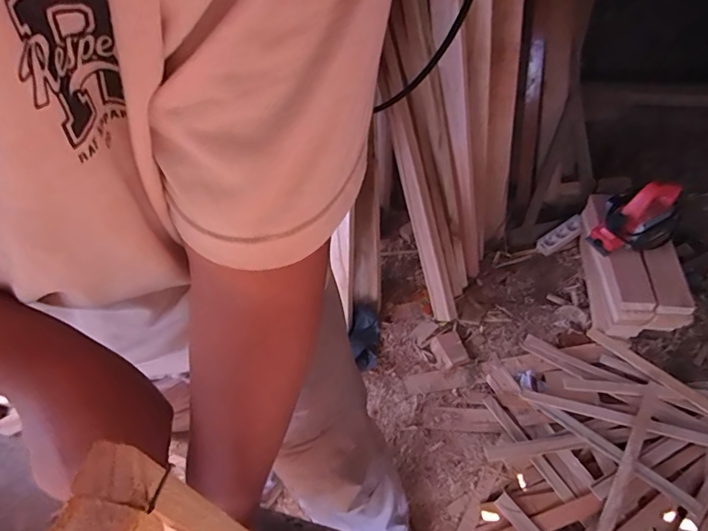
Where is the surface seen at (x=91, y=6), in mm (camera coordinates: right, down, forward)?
(-93, -92, 171)

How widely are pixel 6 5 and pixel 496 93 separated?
1.318 metres

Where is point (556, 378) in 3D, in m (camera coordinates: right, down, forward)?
(0.512, 0.286, 1.152)

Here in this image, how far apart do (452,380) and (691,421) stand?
21.23 inches

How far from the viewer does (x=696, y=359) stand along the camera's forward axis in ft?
3.784

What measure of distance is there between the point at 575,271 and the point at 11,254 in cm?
142.5

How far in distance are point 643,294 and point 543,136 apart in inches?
27.56

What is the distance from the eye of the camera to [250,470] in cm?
34.5

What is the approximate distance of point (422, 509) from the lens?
1.035 metres

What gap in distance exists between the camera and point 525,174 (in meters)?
1.537

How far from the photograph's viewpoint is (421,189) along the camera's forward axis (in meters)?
1.336

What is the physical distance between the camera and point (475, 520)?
0.985 meters

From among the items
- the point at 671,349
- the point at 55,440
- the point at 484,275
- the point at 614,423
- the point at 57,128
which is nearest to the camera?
the point at 57,128

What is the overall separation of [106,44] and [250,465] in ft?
0.932

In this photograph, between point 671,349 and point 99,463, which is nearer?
point 99,463

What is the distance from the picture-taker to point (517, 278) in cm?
142.8

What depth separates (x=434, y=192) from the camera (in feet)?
4.464

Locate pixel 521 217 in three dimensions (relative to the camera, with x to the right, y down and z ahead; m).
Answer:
(0.552, -0.155, 1.524)

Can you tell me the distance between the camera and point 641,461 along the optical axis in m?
0.984

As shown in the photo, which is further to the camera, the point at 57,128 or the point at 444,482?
the point at 444,482

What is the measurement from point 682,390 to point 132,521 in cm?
125.2

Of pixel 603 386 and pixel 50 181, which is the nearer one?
pixel 50 181

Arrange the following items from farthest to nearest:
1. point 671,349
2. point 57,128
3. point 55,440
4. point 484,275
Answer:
1. point 484,275
2. point 671,349
3. point 55,440
4. point 57,128
